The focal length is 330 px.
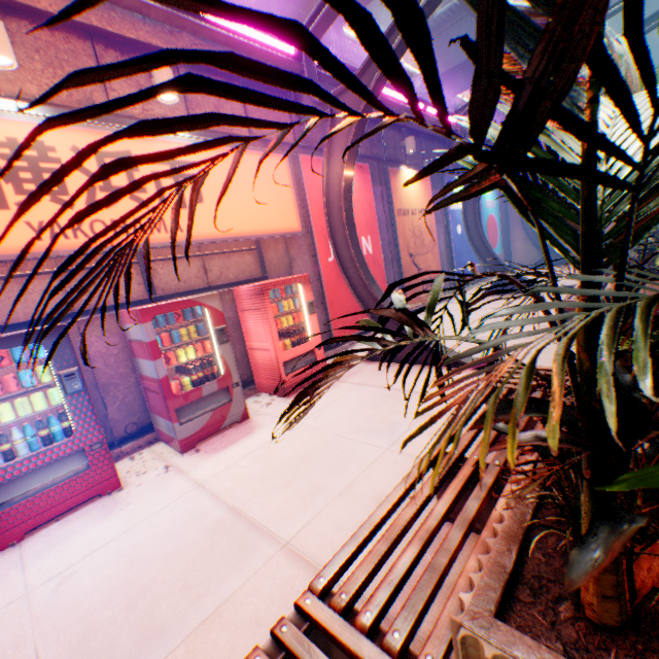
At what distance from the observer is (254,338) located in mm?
6004

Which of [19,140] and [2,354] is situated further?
[19,140]

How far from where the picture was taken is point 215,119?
2.45 ft

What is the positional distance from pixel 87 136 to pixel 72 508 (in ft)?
15.2

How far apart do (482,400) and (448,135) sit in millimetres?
2869

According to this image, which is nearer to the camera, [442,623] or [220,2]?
[220,2]

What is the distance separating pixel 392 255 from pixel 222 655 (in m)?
9.55

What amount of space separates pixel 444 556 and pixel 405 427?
97.7 inches

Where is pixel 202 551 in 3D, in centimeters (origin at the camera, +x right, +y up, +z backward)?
(-107, -187, -277)

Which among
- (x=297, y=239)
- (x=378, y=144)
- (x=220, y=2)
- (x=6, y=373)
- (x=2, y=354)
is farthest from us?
(x=378, y=144)

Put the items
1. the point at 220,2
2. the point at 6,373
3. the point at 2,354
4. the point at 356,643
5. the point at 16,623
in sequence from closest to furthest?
the point at 220,2, the point at 356,643, the point at 16,623, the point at 2,354, the point at 6,373

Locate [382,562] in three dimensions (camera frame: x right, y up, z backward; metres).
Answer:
(0.28, -1.22, -1.72)

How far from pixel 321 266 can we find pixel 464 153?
707 cm

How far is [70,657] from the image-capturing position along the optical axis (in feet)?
6.95

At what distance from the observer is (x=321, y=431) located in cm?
439

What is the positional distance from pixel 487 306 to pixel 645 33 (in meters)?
7.28

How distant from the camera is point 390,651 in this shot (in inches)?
51.3

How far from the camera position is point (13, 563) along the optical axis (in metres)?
3.04

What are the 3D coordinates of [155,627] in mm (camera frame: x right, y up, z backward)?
(-1160, -1993, -2203)

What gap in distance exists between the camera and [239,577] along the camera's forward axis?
2461mm

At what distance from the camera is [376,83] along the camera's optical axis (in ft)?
17.4

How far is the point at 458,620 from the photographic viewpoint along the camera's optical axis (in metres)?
1.10

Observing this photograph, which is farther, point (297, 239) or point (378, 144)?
point (378, 144)
